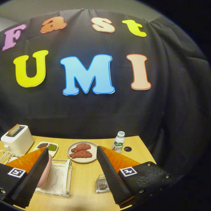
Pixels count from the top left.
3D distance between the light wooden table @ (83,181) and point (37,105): 66 cm
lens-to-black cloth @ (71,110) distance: 67 cm
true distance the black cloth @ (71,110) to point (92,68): 37 cm
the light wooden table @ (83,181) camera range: 33 cm
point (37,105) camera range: 61 cm
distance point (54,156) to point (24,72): 73 cm
